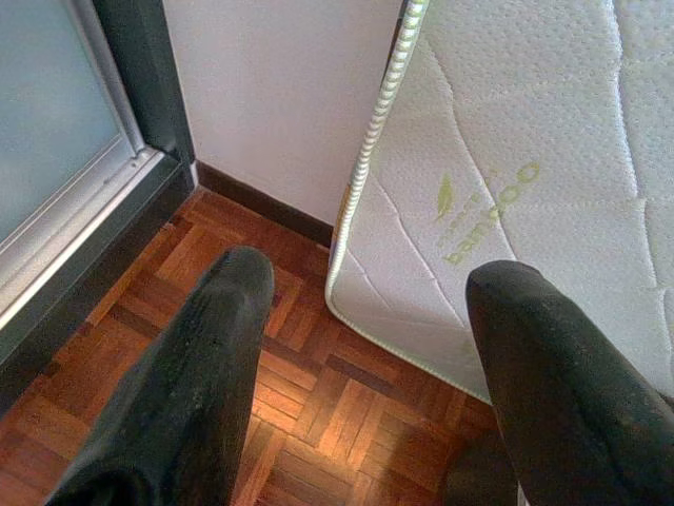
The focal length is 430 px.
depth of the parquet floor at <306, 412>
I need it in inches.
about 28.2 inches
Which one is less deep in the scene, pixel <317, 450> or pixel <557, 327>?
pixel <557, 327>
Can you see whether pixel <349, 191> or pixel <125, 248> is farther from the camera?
pixel <125, 248>
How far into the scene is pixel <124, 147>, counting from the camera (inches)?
about 29.3 inches
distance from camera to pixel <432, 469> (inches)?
about 27.9 inches
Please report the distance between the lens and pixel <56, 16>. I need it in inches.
about 20.7 inches
